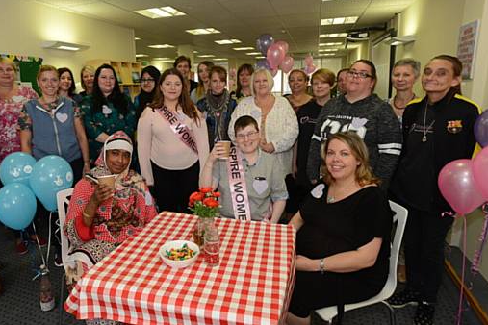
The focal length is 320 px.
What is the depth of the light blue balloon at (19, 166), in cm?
204.5
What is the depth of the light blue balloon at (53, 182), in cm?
194.2
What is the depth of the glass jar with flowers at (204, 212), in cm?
126.2
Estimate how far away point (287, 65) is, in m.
4.518
